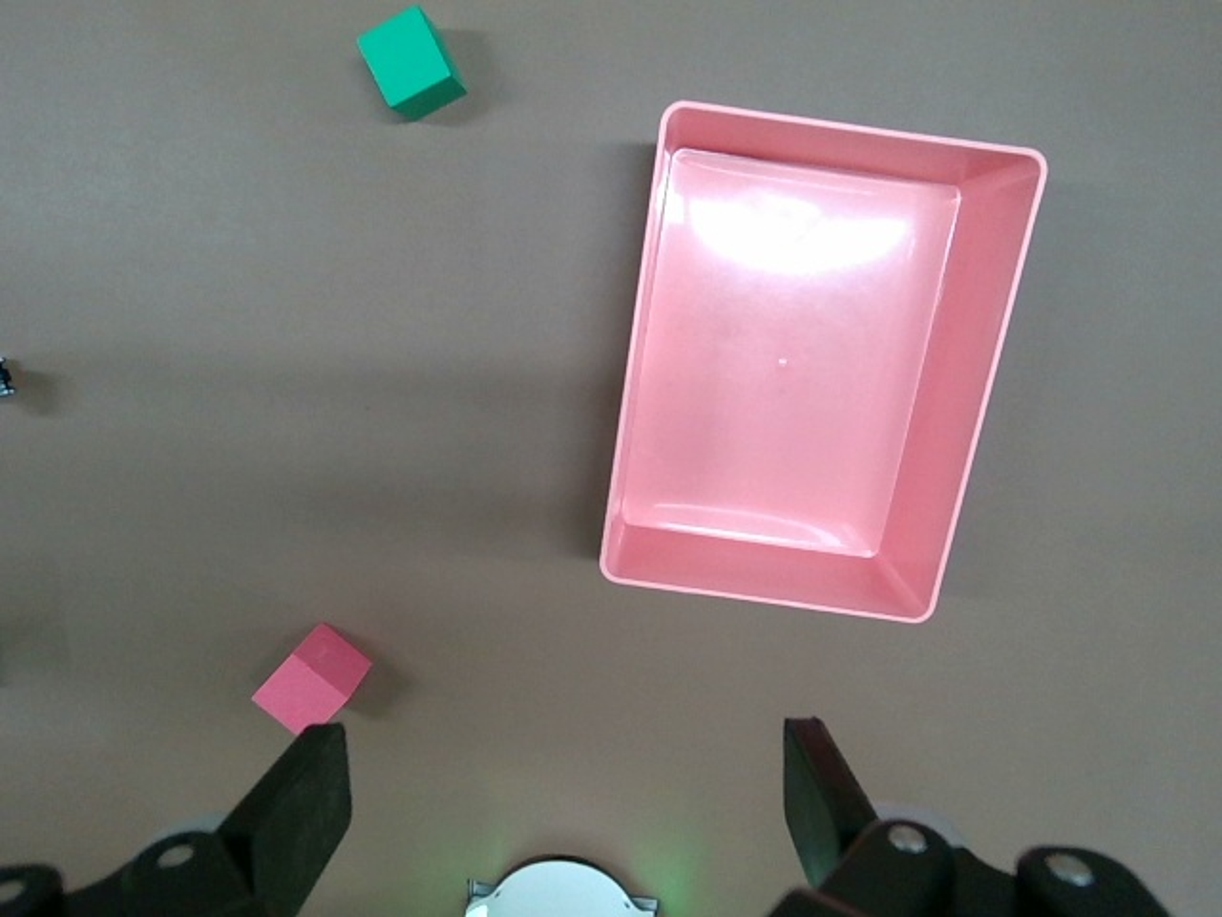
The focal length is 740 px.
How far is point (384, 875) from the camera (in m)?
0.728
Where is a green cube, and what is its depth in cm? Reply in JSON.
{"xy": [417, 77], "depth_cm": 50.2}
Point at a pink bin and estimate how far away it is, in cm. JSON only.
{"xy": [829, 266], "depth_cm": 56.6}
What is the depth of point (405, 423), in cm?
61.4
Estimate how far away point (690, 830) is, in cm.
69.8
